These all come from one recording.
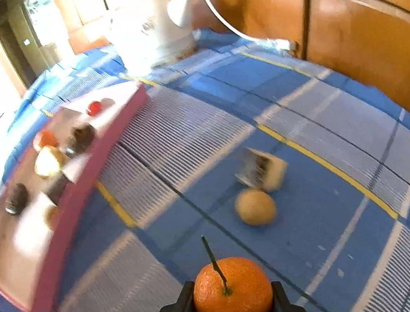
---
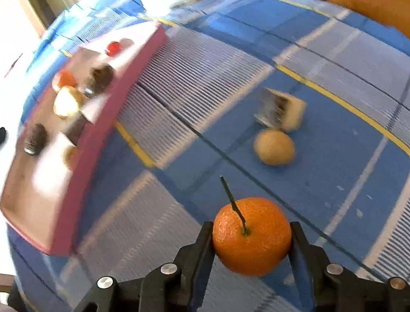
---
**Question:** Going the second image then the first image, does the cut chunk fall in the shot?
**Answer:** yes

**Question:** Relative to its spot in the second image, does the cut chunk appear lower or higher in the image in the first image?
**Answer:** lower

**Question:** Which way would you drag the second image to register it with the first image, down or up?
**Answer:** down

